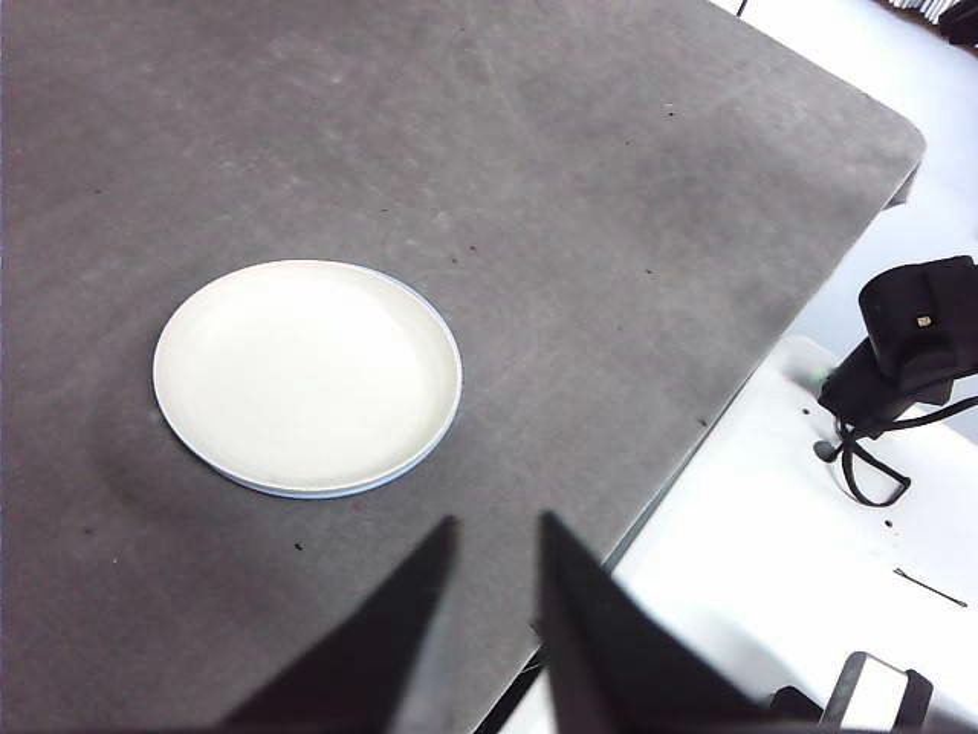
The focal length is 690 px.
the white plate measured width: 208 mm
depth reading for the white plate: 503 mm
